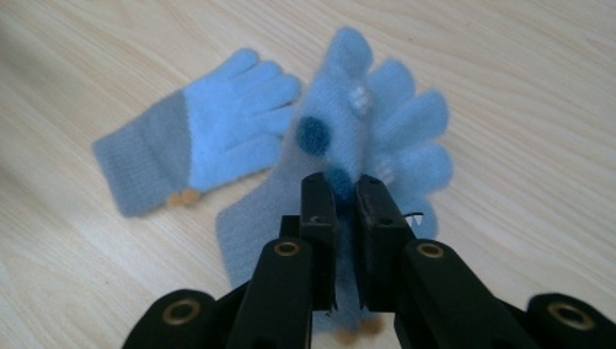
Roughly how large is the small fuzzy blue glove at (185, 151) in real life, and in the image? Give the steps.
Real size ≈ 13.6 cm
Opposite edges: (115, 197), (297, 81)
Size in the image = √((297 - 115)² + (197 - 81)²) = 216 px
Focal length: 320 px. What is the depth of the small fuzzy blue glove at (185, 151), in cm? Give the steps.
Distance = focal length × real size / size in the image = 320 × 13.6 / 216 = 20.1 cm
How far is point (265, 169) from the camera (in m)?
0.21
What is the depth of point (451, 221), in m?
0.20
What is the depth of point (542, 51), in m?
0.23
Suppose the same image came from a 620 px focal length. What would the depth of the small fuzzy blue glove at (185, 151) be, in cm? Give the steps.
Distance = focal length × real size / size in the image = 620 × 13.6 / 216 = 39.0 cm
